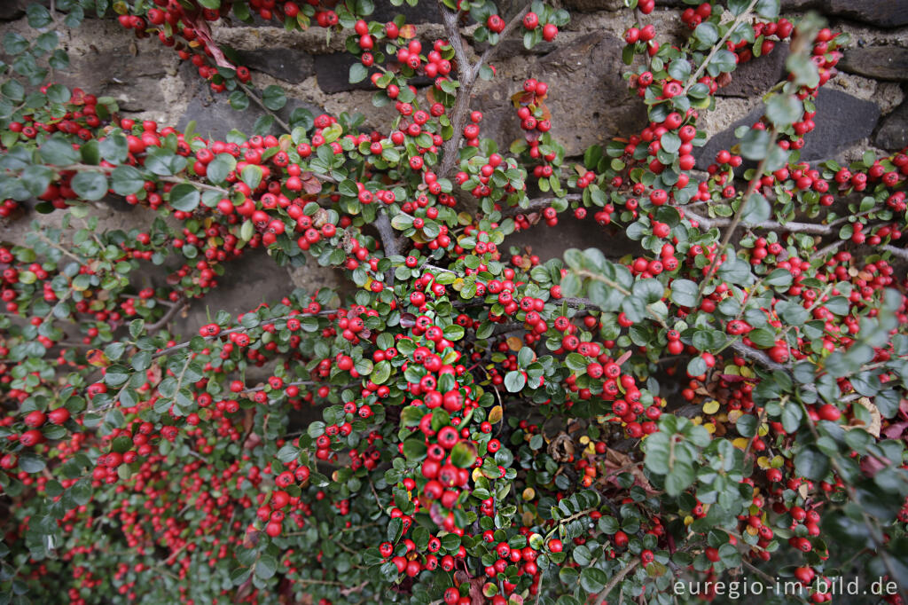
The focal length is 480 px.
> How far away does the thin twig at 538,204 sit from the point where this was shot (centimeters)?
Approx. 31.7cm
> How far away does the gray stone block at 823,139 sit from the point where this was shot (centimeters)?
Approx. 31.6cm
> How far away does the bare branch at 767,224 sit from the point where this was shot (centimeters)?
Approx. 31.8cm
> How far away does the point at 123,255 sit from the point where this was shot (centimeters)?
Approx. 33.5cm
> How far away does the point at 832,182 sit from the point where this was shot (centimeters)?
Approx. 31.8cm
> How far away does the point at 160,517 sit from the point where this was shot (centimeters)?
Approx. 40.2cm
